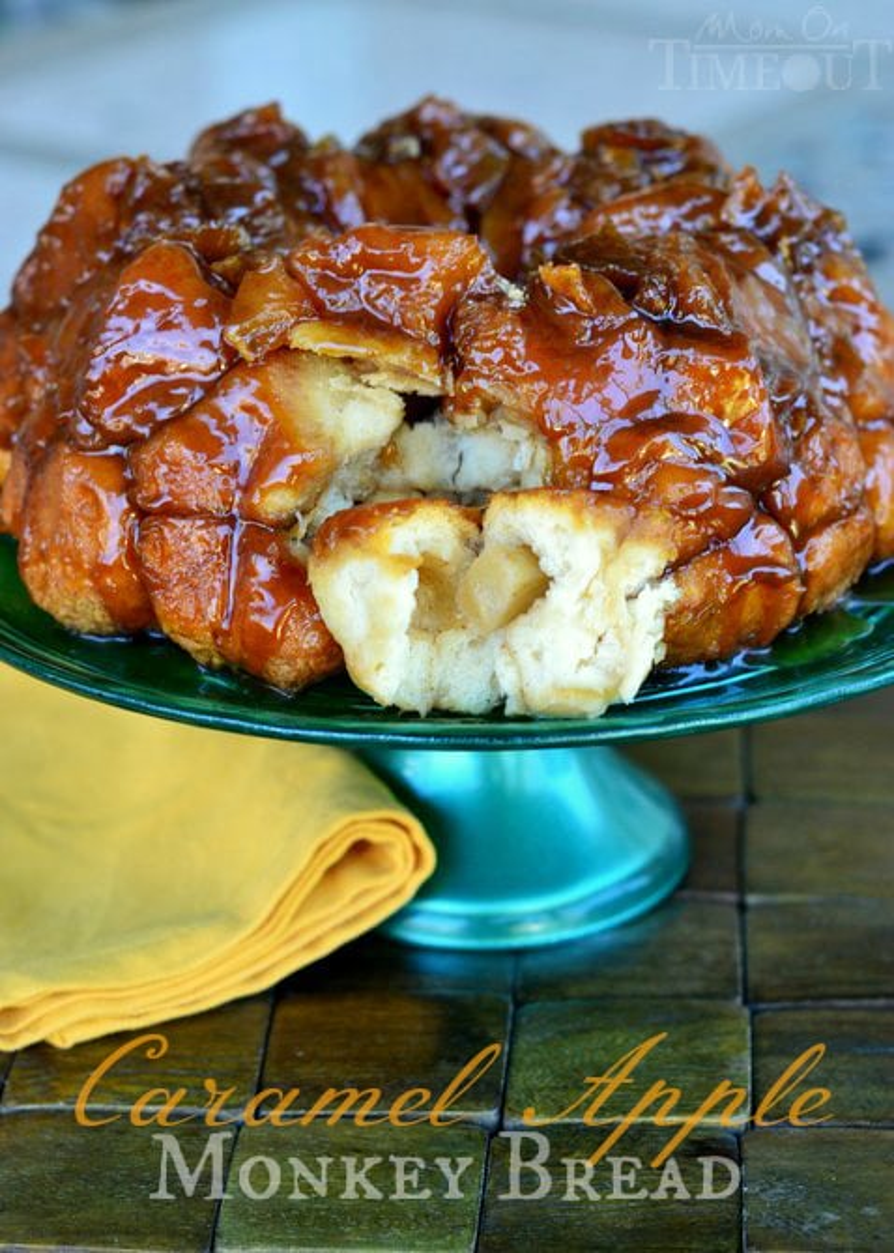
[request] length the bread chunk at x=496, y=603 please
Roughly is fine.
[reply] 0.09 metres
